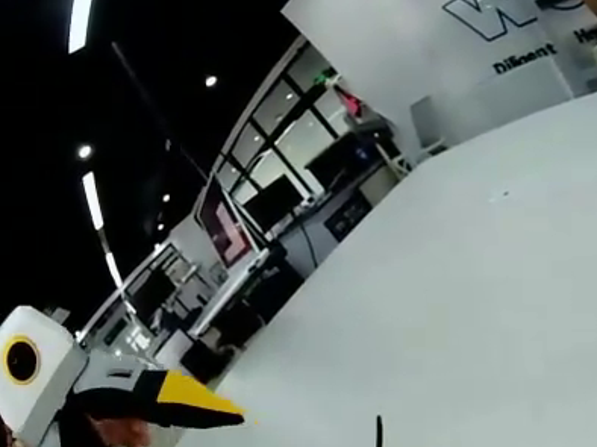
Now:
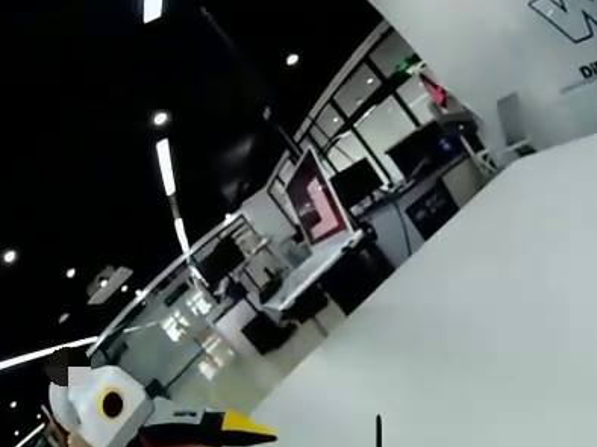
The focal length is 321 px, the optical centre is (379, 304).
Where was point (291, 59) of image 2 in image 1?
[210, 81]
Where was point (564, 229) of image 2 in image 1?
[453, 222]
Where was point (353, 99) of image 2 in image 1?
[273, 116]
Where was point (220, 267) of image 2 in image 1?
[152, 299]
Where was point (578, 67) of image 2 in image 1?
[491, 64]
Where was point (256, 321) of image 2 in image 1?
[193, 350]
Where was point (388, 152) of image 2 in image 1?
[308, 166]
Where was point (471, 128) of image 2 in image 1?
[386, 134]
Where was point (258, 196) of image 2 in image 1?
[185, 223]
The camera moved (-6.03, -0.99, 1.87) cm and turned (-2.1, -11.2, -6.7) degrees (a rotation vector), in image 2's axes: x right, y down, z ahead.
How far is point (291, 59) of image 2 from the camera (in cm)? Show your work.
In image 1: (210, 81)
Lens distortion: too large to triangulate
Depth by eye ≈ 253.6 cm
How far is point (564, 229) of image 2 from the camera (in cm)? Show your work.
In image 1: (453, 222)
Lens distortion: too large to triangulate
Depth by eye ≈ 41.3 cm
